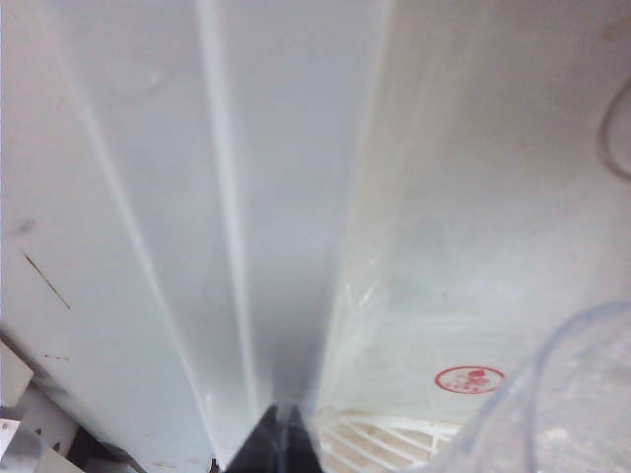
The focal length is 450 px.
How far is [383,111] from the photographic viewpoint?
0.291ft

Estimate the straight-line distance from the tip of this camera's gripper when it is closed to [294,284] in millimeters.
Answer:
51

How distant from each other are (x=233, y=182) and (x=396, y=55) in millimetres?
52

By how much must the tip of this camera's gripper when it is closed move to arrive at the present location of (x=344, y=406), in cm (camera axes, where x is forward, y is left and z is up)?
(10.9, -1.9, -3.9)

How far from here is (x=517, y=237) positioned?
109mm

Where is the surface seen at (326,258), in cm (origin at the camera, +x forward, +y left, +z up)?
(12.7, -0.1, -0.6)

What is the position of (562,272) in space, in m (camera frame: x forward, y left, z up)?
(0.119, -0.063, -0.009)

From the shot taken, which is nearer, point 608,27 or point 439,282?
point 608,27

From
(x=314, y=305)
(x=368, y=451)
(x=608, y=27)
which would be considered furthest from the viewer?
(x=368, y=451)

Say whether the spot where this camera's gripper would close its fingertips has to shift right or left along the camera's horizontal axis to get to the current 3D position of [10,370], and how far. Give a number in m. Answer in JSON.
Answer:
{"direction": "left", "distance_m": 0.143}

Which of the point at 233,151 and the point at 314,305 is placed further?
the point at 314,305

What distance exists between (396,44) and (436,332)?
0.100 m

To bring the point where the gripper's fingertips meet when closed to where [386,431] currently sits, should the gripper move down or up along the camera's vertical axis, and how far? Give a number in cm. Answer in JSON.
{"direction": "down", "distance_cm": 5.0}

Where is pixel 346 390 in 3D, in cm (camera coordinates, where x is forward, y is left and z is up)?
(19.1, -1.0, -6.5)

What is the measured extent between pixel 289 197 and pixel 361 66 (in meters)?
0.040

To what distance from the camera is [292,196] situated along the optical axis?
0.368ft

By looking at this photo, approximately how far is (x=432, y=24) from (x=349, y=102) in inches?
0.85

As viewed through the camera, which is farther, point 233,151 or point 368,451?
point 368,451

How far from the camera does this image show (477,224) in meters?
0.106

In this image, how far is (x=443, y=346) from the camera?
0.512 ft

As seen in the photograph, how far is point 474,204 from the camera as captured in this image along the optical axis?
0.101m

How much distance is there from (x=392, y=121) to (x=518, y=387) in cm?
13.5

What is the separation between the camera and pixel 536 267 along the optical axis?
0.387 feet

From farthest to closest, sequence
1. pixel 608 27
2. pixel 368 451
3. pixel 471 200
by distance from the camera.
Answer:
pixel 368 451, pixel 471 200, pixel 608 27

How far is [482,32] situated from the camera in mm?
73

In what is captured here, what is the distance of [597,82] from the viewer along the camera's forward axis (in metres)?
0.078
